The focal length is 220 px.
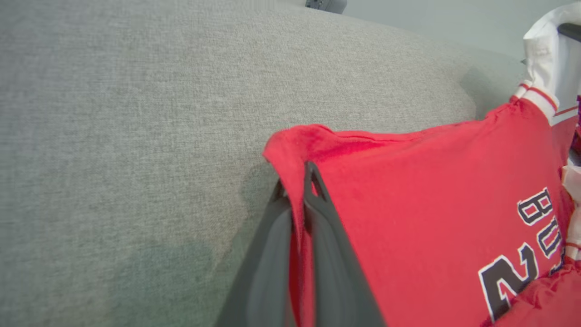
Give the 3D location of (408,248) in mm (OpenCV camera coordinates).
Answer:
(71, 58, 133)

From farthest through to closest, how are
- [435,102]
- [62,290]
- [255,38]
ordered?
[435,102] > [255,38] > [62,290]

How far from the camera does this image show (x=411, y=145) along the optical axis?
0.174m

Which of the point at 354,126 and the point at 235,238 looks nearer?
the point at 235,238

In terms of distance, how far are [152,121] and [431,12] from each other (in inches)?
30.42

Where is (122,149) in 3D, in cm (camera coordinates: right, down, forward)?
(-8.9, -0.3, 11.2)

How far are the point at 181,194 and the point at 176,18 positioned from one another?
14.0 centimetres

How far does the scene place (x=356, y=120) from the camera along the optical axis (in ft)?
0.569

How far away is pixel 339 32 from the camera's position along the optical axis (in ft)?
0.760

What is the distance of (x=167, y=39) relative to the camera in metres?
0.152

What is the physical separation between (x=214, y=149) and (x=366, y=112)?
122 mm

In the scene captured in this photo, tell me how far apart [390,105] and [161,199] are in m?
0.187

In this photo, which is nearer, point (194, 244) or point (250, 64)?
point (194, 244)

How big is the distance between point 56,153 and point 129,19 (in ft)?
0.354

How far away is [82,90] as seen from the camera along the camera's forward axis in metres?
0.118

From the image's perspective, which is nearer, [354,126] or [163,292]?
[163,292]

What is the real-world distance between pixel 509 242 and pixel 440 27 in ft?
2.367

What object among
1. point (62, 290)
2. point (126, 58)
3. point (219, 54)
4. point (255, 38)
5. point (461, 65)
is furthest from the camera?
point (461, 65)

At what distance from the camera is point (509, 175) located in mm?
199

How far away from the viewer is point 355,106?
0.180 meters

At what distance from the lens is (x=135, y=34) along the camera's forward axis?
0.481 ft

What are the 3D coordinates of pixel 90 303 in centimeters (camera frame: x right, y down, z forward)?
(-8.4, 6.2, 8.5)

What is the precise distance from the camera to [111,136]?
113 millimetres
